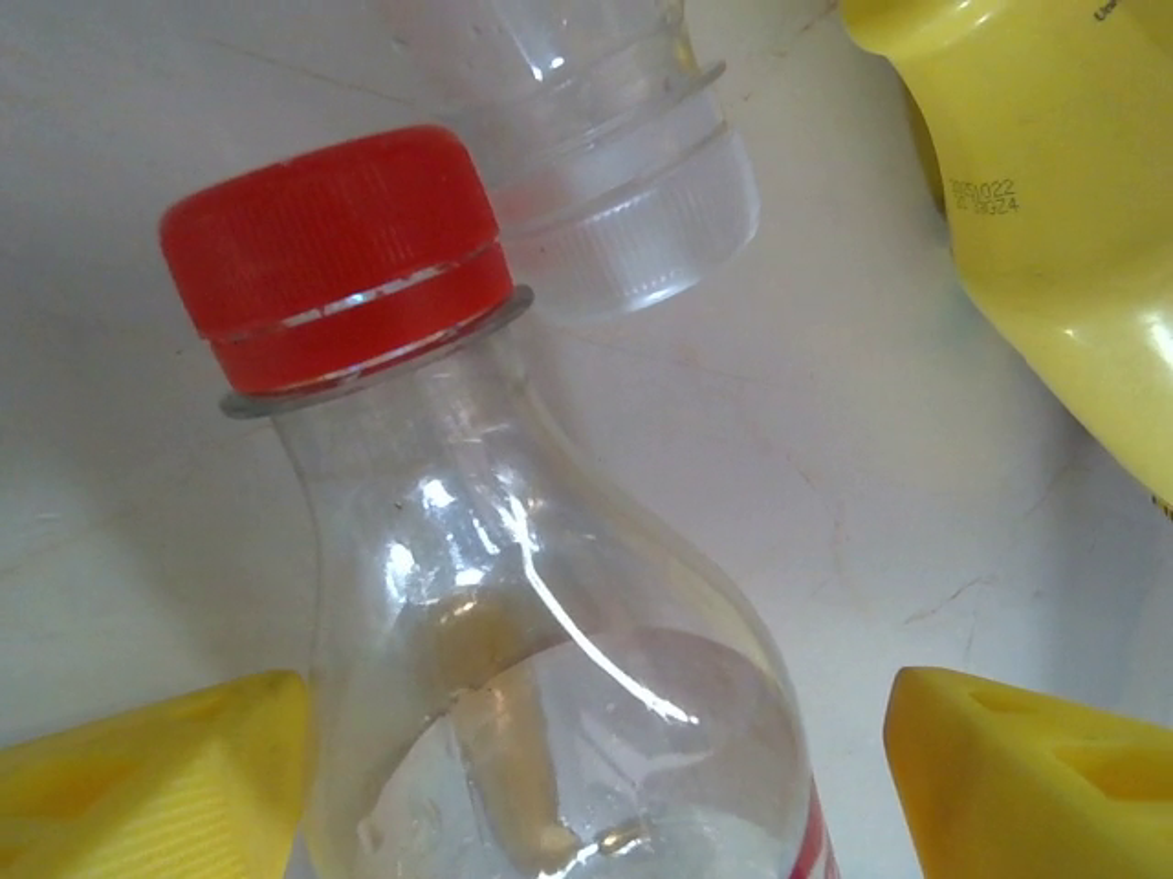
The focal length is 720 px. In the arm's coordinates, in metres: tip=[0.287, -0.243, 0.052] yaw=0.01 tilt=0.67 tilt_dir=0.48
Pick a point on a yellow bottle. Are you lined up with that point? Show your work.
Yellow bottle: pixel (1045, 96)
Spot straight below the gripper: (482, 620)
Gap right in the image ≈ 0.088 m
Gap up in the image ≈ 0.086 m
Image right, in the arm's axes = (cos(yaw), sin(yaw)) = (cos(0.01), sin(0.01)) = (1.000, 0.010)
Image up, in the arm's axes = (-sin(yaw), cos(yaw)) = (-0.010, 1.000)
Move = gap right × image right + gap up × image up = 0.088 × (1.000, 0.010) + 0.086 × (-0.010, 1.000) = (0.087, 0.087) m
New position = tip + move = (0.287, -0.243) + (0.087, 0.087) = (0.374, -0.156) m
Length of the move = √(0.087² + 0.087²) = 0.123 m
Lined up (within 0.02 m)? 0.123 ≥ 0.02, so no
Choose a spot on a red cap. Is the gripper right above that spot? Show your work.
Red cap: pixel (343, 255)
Spot straight below the gripper: (482, 620)
Gap right in the image ≈ -0.032 m
Gap up in the image ≈ 0.055 m
Image right, in the arm's axes = (cos(yaw), sin(yaw)) = (cos(0.01), sin(0.01)) = (1.000, 0.010)
Image up, in the arm's axes = (-sin(yaw), cos(yaw)) = (-0.010, 1.000)
Move = gap right × image right + gap up × image up = -0.032 × (1.000, 0.010) + 0.055 × (-0.010, 1.000) = (-0.033, 0.055) m
New position = tip + move = (0.287, -0.243) + (-0.033, 0.055) = (0.254, -0.188) m
Length of the move = √((-0.033)² + 0.055²) = 0.064 m
Lined up (within 0.02 m)? 0.064 ≥ 0.02, so no
